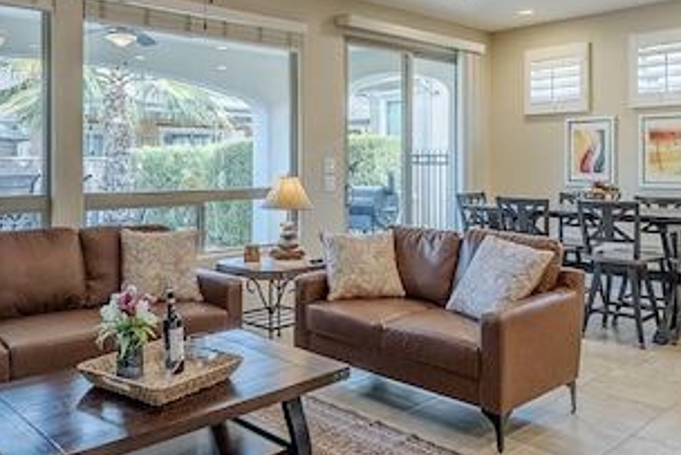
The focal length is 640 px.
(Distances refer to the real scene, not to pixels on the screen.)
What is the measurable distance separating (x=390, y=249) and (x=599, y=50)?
3.77 m

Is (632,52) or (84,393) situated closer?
(84,393)

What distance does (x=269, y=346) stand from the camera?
2917 mm

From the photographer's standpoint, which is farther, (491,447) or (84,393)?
(491,447)

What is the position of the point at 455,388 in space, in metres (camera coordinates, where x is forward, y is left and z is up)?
(3.14, -0.54, -0.75)

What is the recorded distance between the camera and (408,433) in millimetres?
3193

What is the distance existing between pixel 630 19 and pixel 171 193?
4637 millimetres

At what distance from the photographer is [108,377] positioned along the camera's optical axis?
232 centimetres

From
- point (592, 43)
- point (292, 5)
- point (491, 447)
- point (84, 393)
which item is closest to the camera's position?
point (84, 393)

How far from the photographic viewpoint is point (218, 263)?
455 cm

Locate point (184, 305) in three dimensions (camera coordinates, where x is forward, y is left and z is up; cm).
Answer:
(367, 89, -43)

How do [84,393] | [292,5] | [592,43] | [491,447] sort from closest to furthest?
[84,393], [491,447], [292,5], [592,43]

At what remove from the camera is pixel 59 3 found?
3.87m

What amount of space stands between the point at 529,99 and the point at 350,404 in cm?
448

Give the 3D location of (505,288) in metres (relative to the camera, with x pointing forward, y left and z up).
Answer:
(3.32, -0.83, -0.29)

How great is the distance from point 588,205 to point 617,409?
174cm

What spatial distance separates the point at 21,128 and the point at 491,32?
5147 millimetres

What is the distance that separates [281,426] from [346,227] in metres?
2.87

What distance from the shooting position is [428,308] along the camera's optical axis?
3.71 meters

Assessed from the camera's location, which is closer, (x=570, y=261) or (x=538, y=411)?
(x=538, y=411)

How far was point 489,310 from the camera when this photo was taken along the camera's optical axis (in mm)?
3291

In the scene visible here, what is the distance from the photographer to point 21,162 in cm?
393

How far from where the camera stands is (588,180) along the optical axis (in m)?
6.48
